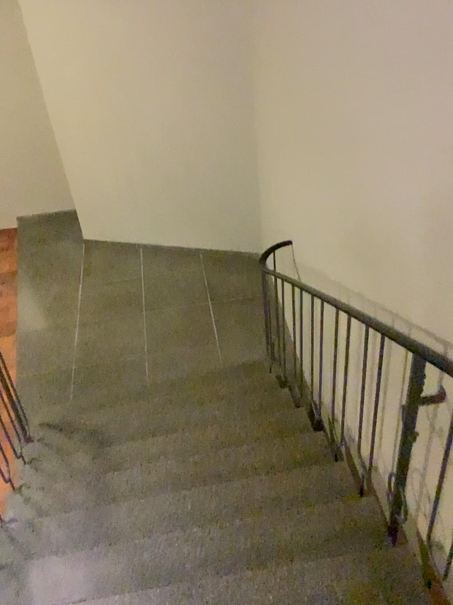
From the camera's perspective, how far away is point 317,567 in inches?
87.5

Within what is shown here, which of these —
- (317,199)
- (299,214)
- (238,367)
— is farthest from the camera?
(238,367)

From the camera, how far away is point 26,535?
268 centimetres

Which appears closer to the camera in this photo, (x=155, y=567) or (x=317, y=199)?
(x=155, y=567)

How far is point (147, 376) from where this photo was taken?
4.66 metres

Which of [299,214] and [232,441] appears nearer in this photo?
[232,441]

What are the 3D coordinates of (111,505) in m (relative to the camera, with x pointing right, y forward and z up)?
(-0.52, 2.85, -0.91)

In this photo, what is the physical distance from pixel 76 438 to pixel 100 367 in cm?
122

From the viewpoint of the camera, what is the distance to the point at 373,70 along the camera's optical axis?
2132mm

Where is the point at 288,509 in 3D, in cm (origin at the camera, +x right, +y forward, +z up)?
(26, 264, -85)

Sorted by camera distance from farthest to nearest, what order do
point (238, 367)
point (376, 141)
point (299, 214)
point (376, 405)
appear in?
point (238, 367) → point (299, 214) → point (376, 405) → point (376, 141)

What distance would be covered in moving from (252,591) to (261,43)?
3289 millimetres

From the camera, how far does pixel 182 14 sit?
15.8 feet

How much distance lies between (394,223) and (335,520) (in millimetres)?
1191

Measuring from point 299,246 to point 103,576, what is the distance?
2.24 meters

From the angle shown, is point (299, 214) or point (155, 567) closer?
point (155, 567)

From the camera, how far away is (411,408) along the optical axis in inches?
84.1

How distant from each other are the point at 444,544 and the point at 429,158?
127 cm

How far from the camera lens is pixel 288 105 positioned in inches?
142

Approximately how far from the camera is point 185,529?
8.35 ft

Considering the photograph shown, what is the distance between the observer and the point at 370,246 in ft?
8.20

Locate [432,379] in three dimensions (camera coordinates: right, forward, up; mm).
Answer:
(666, 2045, -248)

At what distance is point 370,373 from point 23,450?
7.13 ft
